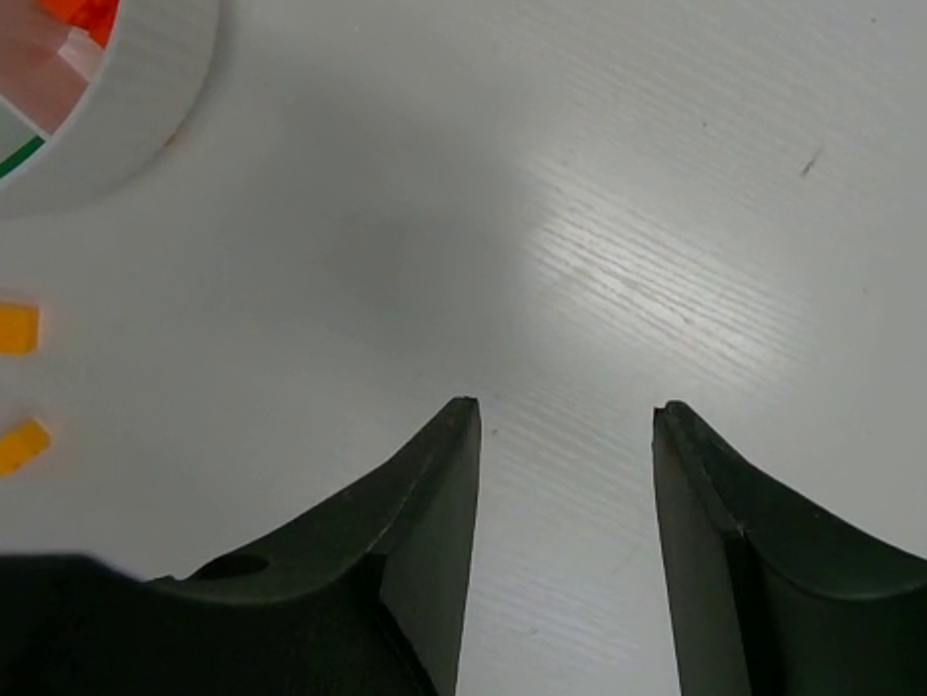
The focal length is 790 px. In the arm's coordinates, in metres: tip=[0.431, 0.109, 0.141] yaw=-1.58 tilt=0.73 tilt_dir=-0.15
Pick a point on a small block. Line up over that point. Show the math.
Small block: at (8, 329)
Where the gripper would land: (520, 302)
Offset right in the picture ~ -0.180 m
Offset up in the picture ~ -0.004 m
Picture right, in the arm's axes = (cos(yaw), sin(yaw)) = (cos(-1.58), sin(-1.58)) = (-0.009, -1.000)
Picture up, in the arm's axes = (-sin(yaw), cos(yaw)) = (1.000, -0.009)
Move = offset right * picture right + offset up * picture up = -0.180 * (-0.009, -1.000) + (-0.004) * (1.000, -0.009) = (-0.002, 0.180) m
Goal = tip + move = (0.431, 0.109) + (-0.002, 0.180) = (0.429, 0.289) m
Distance to move = sqrt((-0.002)**2 + 0.180**2) = 0.180 m
Lined up already (within 0.02 m)? 0.180 >= 0.02, so no
